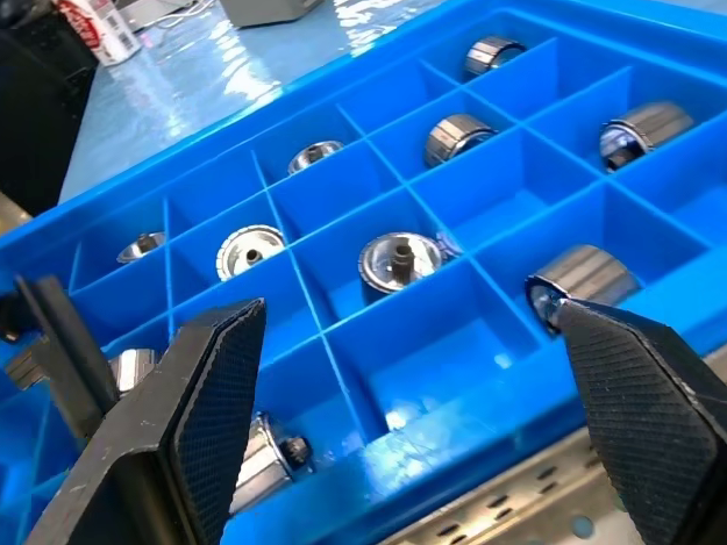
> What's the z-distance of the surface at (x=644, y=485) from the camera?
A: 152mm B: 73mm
B
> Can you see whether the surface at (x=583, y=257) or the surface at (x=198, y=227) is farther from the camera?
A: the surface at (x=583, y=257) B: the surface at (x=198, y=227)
B
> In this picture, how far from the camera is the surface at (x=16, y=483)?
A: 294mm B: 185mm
B
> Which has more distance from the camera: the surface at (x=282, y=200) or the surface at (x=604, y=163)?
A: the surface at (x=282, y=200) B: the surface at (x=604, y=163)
A
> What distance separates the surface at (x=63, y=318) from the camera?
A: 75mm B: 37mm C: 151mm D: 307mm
C
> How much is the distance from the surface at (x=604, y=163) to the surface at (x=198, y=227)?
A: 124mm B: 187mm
B
